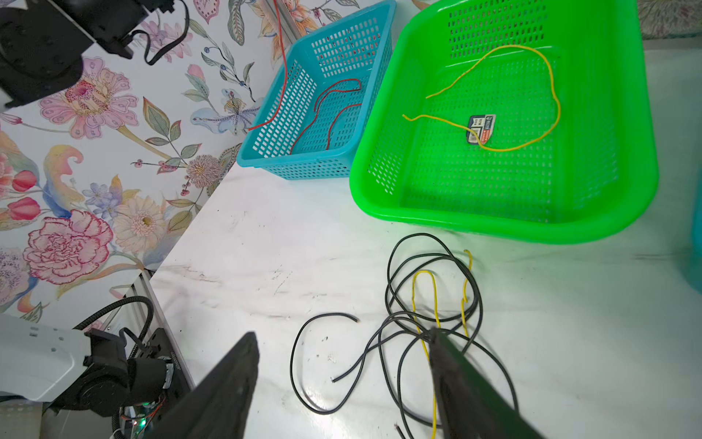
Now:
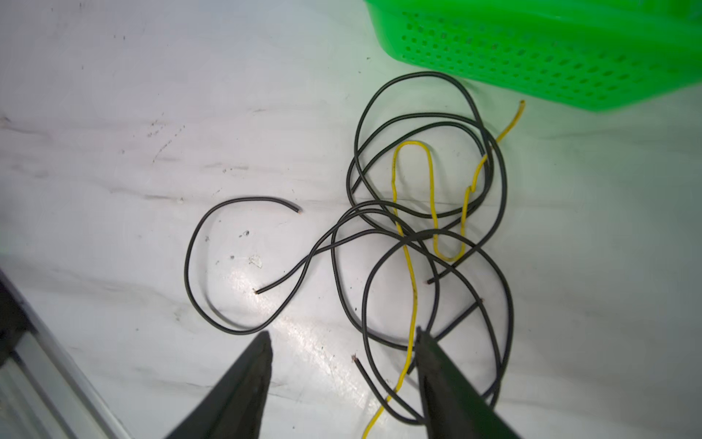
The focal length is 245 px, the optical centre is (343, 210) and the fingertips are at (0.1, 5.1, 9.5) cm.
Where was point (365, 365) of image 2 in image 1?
[403, 431]
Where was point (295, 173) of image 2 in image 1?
[354, 296]
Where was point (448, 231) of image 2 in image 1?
[454, 331]
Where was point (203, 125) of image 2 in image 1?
[302, 270]
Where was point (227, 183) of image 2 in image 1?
[315, 305]
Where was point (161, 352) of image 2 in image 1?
[272, 429]
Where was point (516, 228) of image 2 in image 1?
[502, 326]
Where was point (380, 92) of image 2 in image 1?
[398, 244]
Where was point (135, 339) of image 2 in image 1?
[256, 419]
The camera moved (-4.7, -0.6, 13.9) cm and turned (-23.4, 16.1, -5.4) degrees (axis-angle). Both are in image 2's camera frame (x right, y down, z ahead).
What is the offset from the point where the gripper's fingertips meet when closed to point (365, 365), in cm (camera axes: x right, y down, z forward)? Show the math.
Match in image 1: (403, 431)
Lens distortion: small, but non-square pixels can throw off triangulation
Depth: about 18.8 cm
Right of the camera: about 1.7 cm
Down from the camera: about 11.0 cm
Offset = (right, down, depth) - fingertips = (1.7, 11.0, 18.8) - (0.1, 5.1, 9.5) = (1.6, 5.9, 9.3) cm
Between the fingers? no
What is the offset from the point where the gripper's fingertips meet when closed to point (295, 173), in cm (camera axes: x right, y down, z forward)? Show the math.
Match in image 1: (354, 296)
Lens distortion: small, but non-square pixels can throw off triangulation
Depth: about 21.5 cm
Right of the camera = (x - centre x) * depth / focal length = (295 - 343) * 21.5 / 245 = -4.2 cm
Down from the camera = (y - centre y) * depth / focal length = (173 - 210) * 21.5 / 245 = -3.2 cm
Offset = (right, down, depth) - fingertips = (-4.2, -3.2, 21.5) - (0.1, 5.1, 9.5) = (-4.3, -8.3, 12.0) cm
Between the fingers? no
